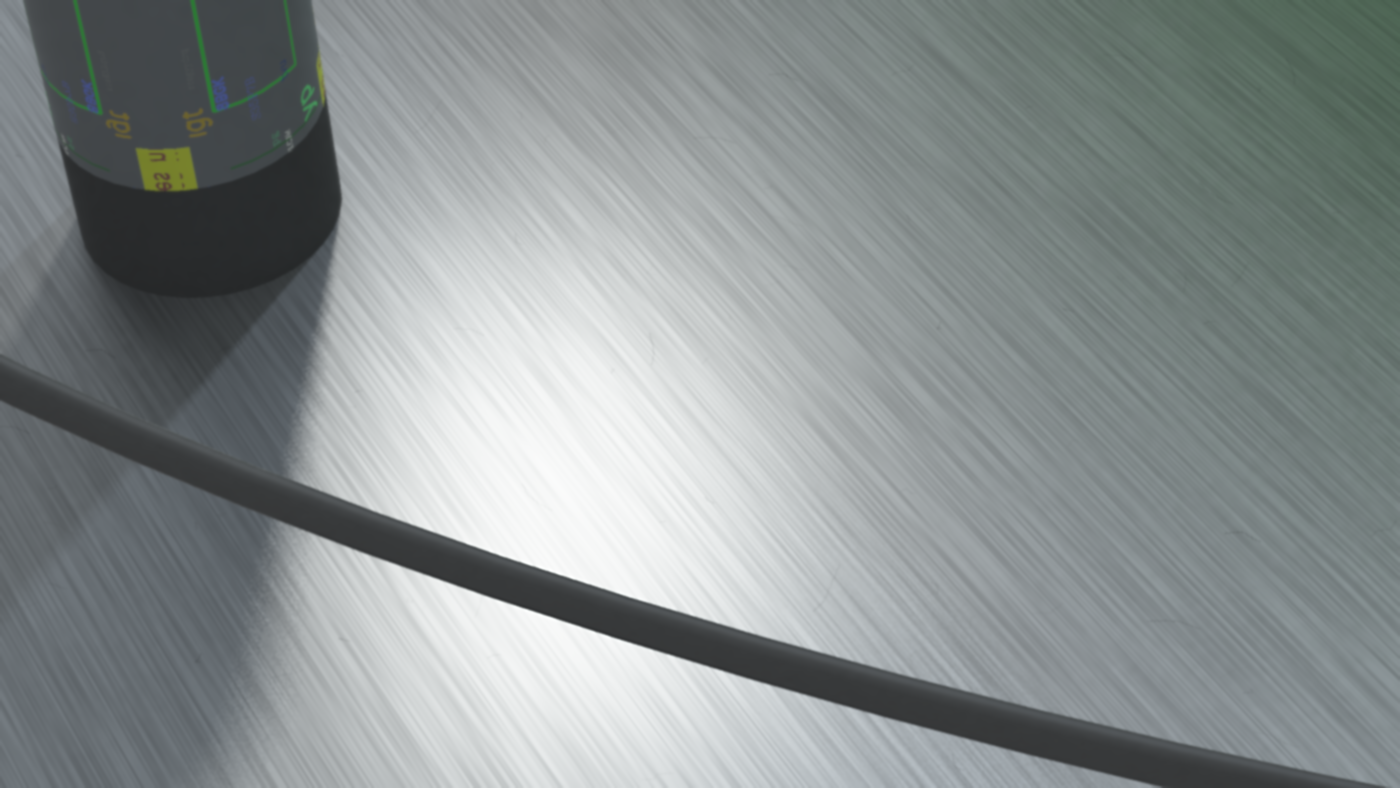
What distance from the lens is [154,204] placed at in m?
0.794

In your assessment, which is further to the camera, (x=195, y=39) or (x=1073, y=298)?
(x=1073, y=298)

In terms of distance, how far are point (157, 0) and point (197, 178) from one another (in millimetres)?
60

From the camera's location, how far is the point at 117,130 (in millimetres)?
777

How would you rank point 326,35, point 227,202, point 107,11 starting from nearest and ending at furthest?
point 107,11 → point 227,202 → point 326,35

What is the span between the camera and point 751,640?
422 millimetres

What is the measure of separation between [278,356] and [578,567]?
117mm

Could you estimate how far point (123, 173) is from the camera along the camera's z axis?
0.788 metres

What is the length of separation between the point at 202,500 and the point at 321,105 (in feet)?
0.398

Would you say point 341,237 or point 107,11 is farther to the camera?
point 341,237

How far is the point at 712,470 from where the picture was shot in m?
0.764

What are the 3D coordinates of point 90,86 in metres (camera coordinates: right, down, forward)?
(-0.161, -0.081, 0.769)

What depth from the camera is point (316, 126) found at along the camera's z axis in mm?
809

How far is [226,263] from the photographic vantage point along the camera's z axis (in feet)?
2.659

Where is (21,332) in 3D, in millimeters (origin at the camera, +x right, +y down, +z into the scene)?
(-189, -17, 810)

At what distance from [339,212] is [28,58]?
128 mm

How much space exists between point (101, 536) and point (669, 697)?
15.9cm

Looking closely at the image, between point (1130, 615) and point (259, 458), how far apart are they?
0.232 meters

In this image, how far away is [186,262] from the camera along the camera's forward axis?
808 millimetres

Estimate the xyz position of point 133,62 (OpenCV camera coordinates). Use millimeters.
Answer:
(-148, -86, 758)

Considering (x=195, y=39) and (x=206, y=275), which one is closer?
(x=195, y=39)

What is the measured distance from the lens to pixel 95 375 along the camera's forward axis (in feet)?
2.615

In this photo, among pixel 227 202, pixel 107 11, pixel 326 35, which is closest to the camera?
pixel 107 11
